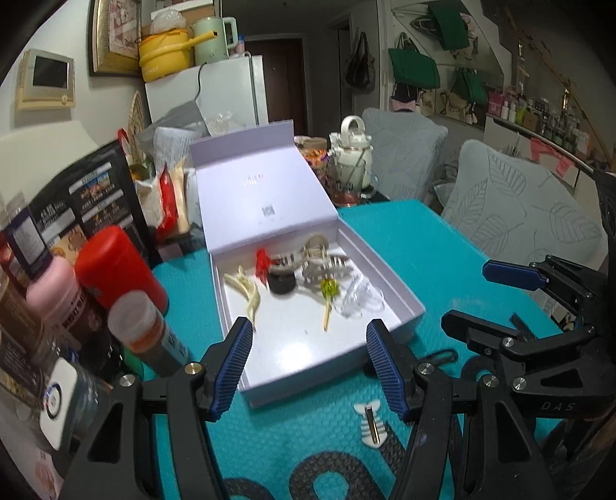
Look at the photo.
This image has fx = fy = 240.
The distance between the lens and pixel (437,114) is 1709 mm.
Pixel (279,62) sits 2664 mm from the camera.
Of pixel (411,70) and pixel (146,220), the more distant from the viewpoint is pixel (411,70).
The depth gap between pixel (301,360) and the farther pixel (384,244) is 153 mm.
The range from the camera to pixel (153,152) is 475 mm.
